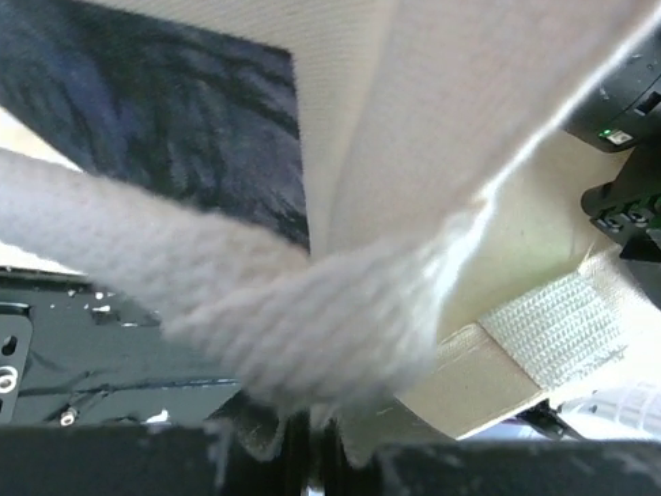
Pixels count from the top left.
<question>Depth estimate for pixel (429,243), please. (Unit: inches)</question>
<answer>2.8 inches</answer>
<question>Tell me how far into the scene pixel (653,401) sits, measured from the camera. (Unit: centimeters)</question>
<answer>40.8 centimeters</answer>
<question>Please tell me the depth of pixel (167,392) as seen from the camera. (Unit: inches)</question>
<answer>13.3 inches</answer>
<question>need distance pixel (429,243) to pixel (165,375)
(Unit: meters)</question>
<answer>0.300 meters</answer>
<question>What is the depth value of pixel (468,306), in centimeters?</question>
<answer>16.8 centimeters</answer>
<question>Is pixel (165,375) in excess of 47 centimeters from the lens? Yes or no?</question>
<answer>no</answer>
